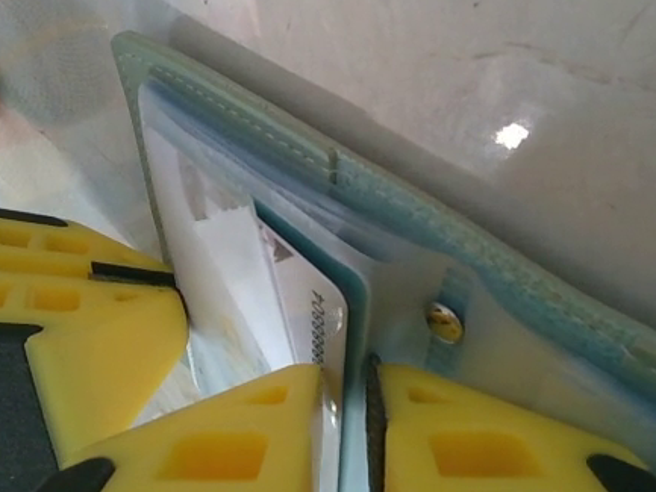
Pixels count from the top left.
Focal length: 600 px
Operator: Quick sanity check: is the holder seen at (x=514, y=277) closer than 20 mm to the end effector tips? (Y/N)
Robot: N
